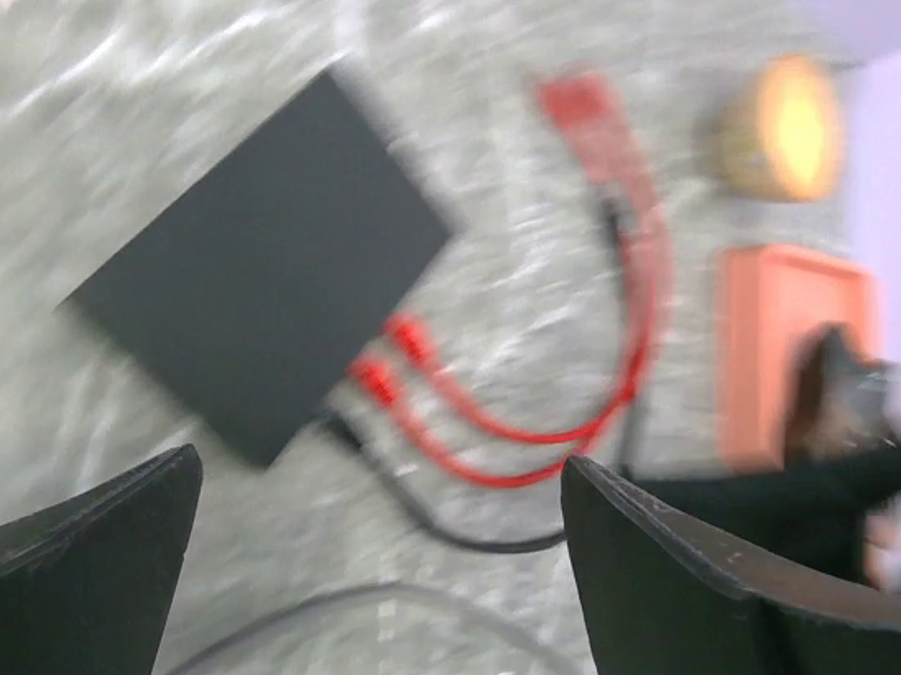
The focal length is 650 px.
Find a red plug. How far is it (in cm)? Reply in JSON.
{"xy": [370, 371], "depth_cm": 30.4}
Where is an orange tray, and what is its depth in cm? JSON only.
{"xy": [809, 284], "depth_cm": 59.6}
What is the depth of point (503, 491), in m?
0.376
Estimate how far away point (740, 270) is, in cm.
51.5
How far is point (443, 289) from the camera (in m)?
0.353
